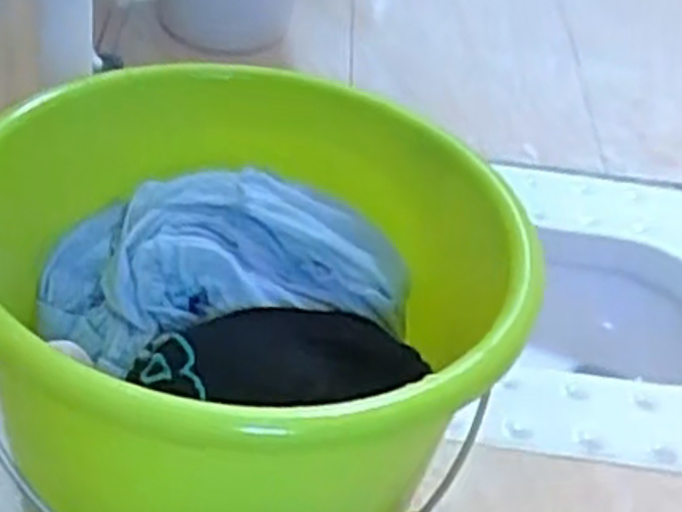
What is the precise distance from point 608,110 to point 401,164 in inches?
26.24

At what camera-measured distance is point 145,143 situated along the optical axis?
63.8cm

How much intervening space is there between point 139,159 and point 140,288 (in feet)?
0.31

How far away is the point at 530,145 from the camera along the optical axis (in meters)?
1.19

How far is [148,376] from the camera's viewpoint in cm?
53.5

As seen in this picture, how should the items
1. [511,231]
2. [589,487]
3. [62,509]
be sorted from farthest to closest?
[589,487], [511,231], [62,509]

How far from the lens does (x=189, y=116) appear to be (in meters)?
0.62

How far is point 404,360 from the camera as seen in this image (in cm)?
57.2

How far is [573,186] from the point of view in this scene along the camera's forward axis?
116.2 cm

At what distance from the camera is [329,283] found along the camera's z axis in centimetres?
61.6

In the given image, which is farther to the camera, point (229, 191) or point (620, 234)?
point (620, 234)

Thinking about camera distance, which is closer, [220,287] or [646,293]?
[220,287]

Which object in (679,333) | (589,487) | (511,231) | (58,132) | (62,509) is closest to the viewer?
(62,509)

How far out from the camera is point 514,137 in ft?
3.90

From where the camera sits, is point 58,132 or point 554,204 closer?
point 58,132

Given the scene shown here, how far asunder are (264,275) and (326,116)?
10.4 centimetres

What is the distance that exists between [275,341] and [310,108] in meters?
0.15

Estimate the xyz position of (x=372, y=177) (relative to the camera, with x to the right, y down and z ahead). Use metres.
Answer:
(0.019, -0.049, 0.622)

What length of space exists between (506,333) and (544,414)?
1.410ft

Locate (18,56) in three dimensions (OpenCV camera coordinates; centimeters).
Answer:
(-25.5, -15.9, 76.7)

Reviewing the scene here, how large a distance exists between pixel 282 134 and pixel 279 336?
0.464 feet

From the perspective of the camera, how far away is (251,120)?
0.62 meters

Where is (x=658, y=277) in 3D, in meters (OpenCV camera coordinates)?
(0.338, 0.023, 1.116)
